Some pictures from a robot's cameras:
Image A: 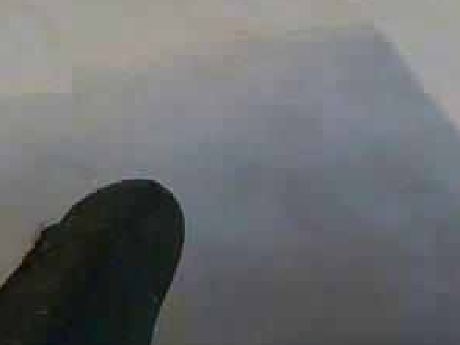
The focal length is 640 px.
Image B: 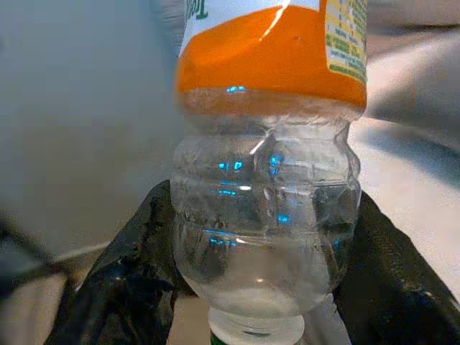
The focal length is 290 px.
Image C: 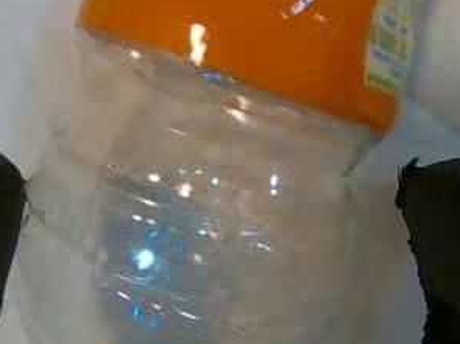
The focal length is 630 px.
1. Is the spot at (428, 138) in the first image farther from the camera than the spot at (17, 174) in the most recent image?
Yes.
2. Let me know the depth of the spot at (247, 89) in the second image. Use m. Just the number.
0.060
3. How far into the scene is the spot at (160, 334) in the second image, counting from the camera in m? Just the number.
0.070
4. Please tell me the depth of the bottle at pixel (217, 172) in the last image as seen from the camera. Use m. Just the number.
0.090
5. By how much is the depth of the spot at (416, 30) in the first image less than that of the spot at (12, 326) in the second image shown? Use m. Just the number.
0.276
